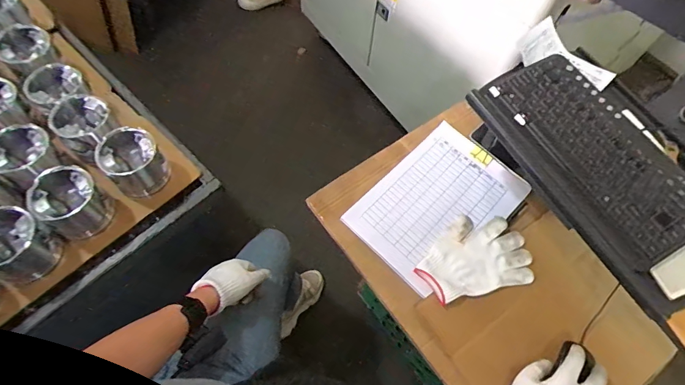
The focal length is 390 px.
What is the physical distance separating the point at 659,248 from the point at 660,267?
0.080ft

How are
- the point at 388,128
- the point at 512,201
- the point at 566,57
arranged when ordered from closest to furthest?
the point at 566,57 < the point at 512,201 < the point at 388,128

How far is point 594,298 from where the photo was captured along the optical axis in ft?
2.134

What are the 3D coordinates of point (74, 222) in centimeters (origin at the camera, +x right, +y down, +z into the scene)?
(-42.6, 4.8, 62.7)

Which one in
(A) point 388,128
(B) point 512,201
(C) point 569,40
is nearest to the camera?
(B) point 512,201

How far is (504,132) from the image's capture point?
56.9 cm

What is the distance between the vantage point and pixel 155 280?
745 mm

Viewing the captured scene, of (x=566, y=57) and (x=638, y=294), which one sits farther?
(x=566, y=57)

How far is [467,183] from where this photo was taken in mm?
741

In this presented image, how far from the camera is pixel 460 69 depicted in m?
1.237

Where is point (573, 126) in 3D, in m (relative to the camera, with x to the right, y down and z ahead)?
(0.328, -0.094, 0.561)

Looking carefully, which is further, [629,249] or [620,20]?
[620,20]

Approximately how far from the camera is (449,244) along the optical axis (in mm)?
682

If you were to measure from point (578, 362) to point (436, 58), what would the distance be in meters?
0.967

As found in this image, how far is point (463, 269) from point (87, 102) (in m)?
0.699

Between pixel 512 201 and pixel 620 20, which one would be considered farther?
pixel 620 20

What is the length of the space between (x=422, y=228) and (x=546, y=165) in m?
0.234

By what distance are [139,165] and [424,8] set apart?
3.044 feet

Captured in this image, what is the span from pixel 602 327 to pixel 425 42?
940mm

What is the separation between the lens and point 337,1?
5.385 feet

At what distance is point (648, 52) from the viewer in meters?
1.543

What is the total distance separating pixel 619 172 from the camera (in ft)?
1.737

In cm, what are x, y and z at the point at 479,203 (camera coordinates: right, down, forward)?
(25.0, 2.0, 72.1)
